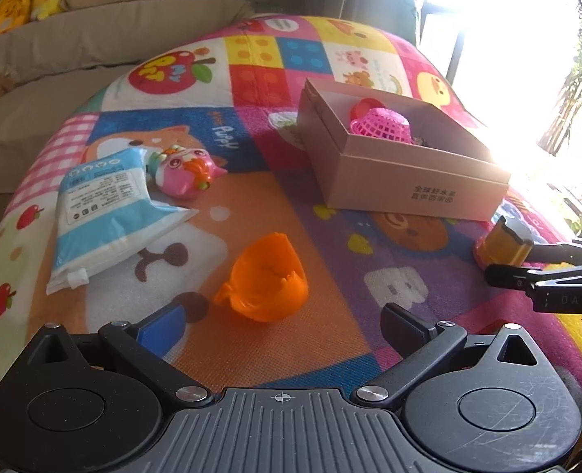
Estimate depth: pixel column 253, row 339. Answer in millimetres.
Approx. 160mm.

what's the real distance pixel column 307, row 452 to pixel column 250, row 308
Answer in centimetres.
Approx. 10.9cm.

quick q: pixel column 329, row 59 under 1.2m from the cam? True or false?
True.

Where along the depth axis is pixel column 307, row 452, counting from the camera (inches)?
Approx. 1.8in.

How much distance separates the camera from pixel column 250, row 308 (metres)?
Approx. 0.151m.

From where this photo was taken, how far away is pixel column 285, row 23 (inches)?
Approx. 21.3in.

